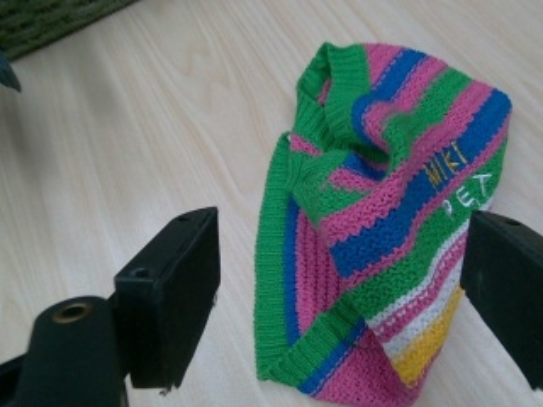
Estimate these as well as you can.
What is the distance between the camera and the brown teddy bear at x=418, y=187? I don't see a brown teddy bear.
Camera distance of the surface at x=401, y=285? It's roughly 14.9 centimeters from the lens.
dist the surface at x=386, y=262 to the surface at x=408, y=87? Looks like 11.7 centimeters.
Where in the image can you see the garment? x=379, y=221
